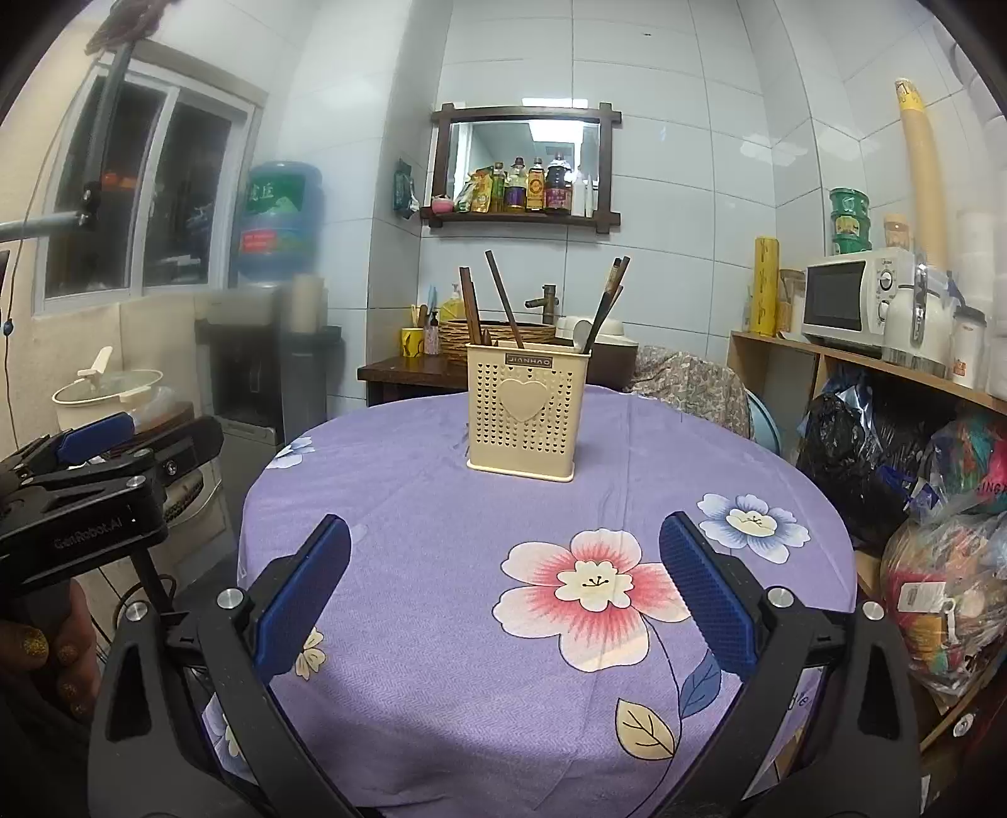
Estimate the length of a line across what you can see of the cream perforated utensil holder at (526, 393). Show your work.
Physical size ≈ 13.0 cm
Edge pixels: (468, 401), (579, 416)
Size in pixels = √((579 − 468)² + (416 − 401)²) = 112 px
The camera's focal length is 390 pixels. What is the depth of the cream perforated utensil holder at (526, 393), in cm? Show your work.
Distance from the camera = focal length × physical size / size in pixels = 390 × 13.0 / 112 = 45.3 cm
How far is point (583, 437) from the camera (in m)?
0.609
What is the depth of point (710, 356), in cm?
138.6
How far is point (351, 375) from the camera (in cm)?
122.1
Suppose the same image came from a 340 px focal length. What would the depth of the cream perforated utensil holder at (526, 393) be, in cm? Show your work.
Distance from the camera = focal length × physical size / size in pixels = 340 × 13.0 / 112 = 39.5 cm
